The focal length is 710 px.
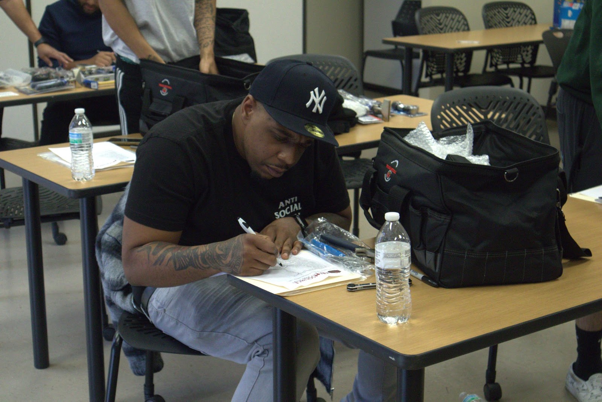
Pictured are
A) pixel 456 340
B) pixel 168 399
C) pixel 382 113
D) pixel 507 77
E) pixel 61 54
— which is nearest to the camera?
pixel 456 340

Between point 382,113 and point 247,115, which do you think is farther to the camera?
point 382,113

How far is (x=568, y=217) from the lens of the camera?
6.24 ft

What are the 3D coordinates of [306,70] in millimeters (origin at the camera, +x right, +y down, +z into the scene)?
(13, -291, 1581)

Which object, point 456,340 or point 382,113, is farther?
point 382,113

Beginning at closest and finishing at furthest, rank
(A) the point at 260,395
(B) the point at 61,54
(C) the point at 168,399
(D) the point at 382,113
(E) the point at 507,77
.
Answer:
(A) the point at 260,395
(C) the point at 168,399
(D) the point at 382,113
(B) the point at 61,54
(E) the point at 507,77

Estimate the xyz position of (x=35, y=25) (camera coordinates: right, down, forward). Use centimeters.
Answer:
(-158, -104, 423)

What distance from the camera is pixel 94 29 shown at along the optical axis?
4.20 m

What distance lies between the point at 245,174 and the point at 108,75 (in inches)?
87.9

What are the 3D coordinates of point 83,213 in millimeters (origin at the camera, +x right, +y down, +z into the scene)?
(-652, 39, 2129)

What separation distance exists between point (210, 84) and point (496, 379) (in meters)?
1.40

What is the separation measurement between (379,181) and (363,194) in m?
0.08

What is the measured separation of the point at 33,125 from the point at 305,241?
4.22 m

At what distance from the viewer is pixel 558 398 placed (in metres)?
2.31

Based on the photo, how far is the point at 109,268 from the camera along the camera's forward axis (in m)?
1.85

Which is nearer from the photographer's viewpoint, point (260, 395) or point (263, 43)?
point (260, 395)

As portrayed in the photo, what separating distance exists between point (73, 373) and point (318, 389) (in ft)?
2.84

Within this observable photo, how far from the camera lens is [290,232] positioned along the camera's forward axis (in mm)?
1717

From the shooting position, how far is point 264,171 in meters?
1.67

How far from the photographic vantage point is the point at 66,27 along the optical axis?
4.18 metres

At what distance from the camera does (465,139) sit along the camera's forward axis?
5.99 feet

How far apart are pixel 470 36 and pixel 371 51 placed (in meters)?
1.41

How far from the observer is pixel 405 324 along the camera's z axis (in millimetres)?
1277
